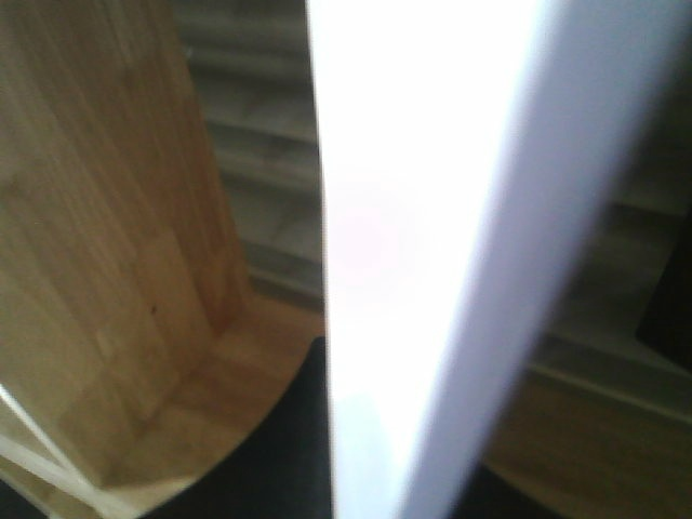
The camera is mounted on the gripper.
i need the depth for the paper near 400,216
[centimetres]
4.3
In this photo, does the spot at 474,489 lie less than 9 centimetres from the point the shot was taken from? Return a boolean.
true
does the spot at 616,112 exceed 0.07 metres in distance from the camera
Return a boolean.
false
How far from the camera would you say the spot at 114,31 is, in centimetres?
46.7
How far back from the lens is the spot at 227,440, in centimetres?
60.4
